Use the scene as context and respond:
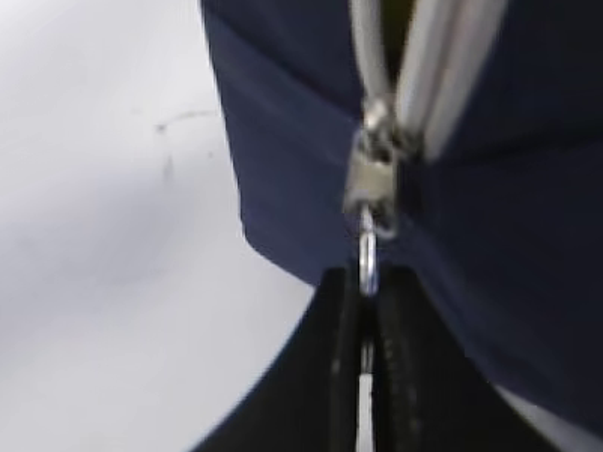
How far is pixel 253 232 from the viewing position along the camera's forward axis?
0.609 ft

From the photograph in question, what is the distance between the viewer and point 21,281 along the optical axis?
0.758 ft

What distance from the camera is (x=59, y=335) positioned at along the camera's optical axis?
0.218 metres

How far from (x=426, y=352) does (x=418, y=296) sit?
16 mm

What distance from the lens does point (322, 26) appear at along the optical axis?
103mm

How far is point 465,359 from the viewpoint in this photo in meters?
0.089

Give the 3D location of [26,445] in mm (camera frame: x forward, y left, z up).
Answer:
(204, 70, -56)

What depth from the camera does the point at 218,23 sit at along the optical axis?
0.401 feet

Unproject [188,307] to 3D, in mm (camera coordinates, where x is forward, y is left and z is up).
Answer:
(213, 31, -22)

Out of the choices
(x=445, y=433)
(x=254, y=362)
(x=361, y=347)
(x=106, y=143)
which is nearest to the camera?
(x=445, y=433)

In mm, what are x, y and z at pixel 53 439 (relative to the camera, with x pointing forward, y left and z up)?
(203, 63, -54)

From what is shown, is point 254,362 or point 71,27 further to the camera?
point 71,27

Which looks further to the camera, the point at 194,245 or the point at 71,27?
the point at 71,27

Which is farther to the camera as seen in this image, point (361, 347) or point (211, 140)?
point (211, 140)

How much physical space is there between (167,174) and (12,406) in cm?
7.9

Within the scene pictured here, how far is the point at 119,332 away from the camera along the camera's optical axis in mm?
214

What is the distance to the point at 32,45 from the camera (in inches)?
12.03

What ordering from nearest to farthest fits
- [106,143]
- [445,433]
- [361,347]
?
1. [445,433]
2. [361,347]
3. [106,143]

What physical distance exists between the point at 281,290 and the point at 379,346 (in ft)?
0.368

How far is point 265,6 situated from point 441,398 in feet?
0.205

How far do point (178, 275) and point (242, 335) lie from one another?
0.096ft

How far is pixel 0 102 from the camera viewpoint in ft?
0.938
